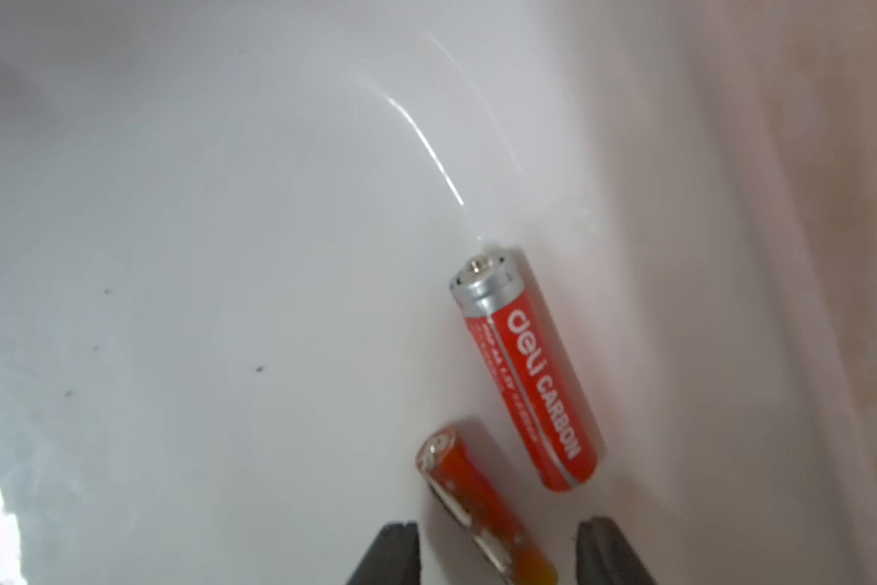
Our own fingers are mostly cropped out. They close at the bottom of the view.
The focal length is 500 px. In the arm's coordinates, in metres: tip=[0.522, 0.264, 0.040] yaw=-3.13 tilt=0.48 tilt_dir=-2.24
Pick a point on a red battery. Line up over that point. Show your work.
Red battery: pixel (528, 378)
Spot straight below the gripper: (478, 529)
Gap right in the picture ≈ 0.008 m
Gap up in the picture ≈ 0.032 m
Picture right, in the arm's axes = (cos(yaw), sin(yaw)) = (cos(-3.13), sin(-3.13)) = (-1.000, -0.012)
Picture up, in the arm's axes = (-sin(yaw), cos(yaw)) = (0.012, -1.000)
Move = gap right * picture right + gap up * picture up = 0.008 * (-1.000, -0.012) + 0.032 * (0.012, -1.000) = (-0.008, -0.032) m
Target = tip + move = (0.522, 0.264) + (-0.008, -0.032) = (0.514, 0.232) m
Length of the move = sqrt((-0.008)^2 + (-0.032)^2) = 0.033 m
Lined up already (within 0.02 m)? 0.033 >= 0.02, so no
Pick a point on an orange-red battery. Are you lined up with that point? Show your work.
Orange-red battery: pixel (470, 494)
Spot straight below the gripper: (478, 529)
Gap right in the picture ≈ -0.002 m
Gap up in the picture ≈ 0.008 m
Picture right, in the arm's axes = (cos(yaw), sin(yaw)) = (cos(-3.13), sin(-3.13)) = (-1.000, -0.012)
Picture up, in the arm's axes = (-sin(yaw), cos(yaw)) = (0.012, -1.000)
Move = gap right * picture right + gap up * picture up = -0.002 * (-1.000, -0.012) + 0.008 * (0.012, -1.000) = (0.002, -0.008) m
Target = tip + move = (0.522, 0.264) + (0.002, -0.008) = (0.524, 0.256) m
Length of the move = sqrt(0.002^2 + (-0.008)^2) = 0.008 m
Lined up (within 0.02 m)? 0.008 < 0.02, so yes
